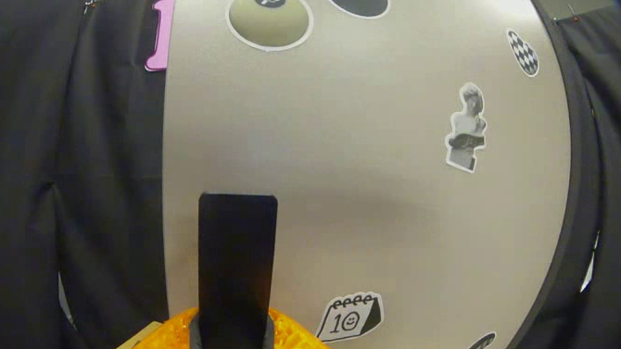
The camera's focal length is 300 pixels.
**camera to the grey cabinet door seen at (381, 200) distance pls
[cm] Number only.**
17.2

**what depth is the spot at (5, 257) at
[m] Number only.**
0.493

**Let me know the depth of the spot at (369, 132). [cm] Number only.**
16.8

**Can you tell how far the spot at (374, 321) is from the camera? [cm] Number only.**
17.6

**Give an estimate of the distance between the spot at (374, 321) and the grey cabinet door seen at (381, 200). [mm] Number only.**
93

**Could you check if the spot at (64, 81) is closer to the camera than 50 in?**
yes

